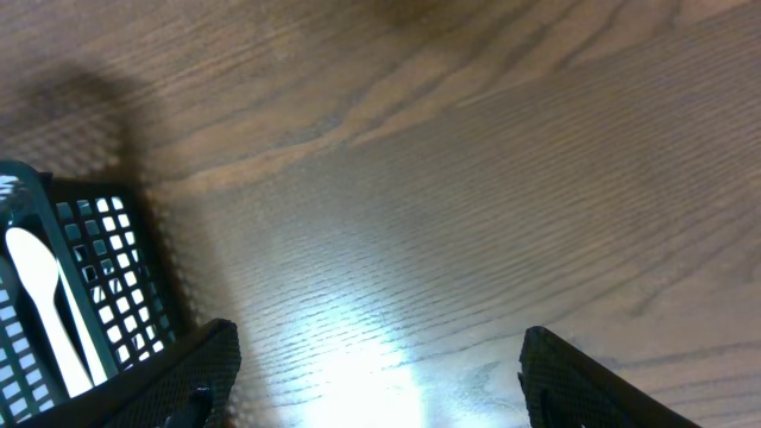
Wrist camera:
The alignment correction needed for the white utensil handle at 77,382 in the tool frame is 220 millimetres left and 158 millimetres down.
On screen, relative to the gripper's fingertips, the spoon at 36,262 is higher.
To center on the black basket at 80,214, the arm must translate left.
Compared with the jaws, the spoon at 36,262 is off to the left.
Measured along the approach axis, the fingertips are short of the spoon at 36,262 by 156 millimetres.
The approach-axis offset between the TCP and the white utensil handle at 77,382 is 129 millimetres.
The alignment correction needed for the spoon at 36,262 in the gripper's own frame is 240 millimetres left and 72 millimetres down.
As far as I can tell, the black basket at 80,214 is 213 millimetres from the camera.
